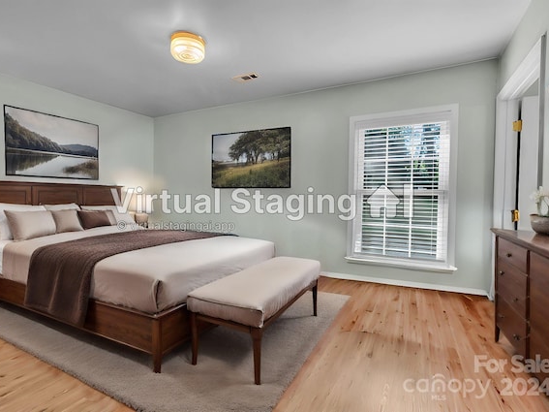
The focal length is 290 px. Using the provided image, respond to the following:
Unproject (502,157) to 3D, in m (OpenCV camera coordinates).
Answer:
(2.35, -0.50, 3.12)

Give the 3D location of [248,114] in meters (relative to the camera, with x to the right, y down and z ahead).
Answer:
(-0.42, -1.44, 4.62)

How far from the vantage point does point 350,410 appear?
1.57m

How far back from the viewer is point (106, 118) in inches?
182

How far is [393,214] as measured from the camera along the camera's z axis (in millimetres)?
3762

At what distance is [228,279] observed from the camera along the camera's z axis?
2211 mm

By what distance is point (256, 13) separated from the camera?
2385 mm

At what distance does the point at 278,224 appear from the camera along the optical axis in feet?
14.7

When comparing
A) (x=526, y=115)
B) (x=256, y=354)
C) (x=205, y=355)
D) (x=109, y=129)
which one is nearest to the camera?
(x=256, y=354)

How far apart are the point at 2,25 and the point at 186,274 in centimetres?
271

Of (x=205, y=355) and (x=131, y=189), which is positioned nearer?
(x=205, y=355)

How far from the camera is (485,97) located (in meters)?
3.31

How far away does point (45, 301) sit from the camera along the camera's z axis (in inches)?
92.2

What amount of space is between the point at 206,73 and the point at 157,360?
3.09 metres

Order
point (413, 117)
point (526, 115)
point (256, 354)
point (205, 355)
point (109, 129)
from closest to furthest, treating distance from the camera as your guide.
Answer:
point (256, 354) → point (205, 355) → point (526, 115) → point (413, 117) → point (109, 129)

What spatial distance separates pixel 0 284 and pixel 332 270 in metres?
3.74

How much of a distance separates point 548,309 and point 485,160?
2.28 m

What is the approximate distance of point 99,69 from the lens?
3.35 meters

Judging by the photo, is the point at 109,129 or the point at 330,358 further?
the point at 109,129

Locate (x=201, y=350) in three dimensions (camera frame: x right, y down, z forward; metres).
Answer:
(-0.54, 1.07, 2.15)

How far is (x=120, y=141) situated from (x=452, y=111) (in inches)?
191

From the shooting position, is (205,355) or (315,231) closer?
(205,355)

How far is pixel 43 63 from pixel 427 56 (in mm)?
4203
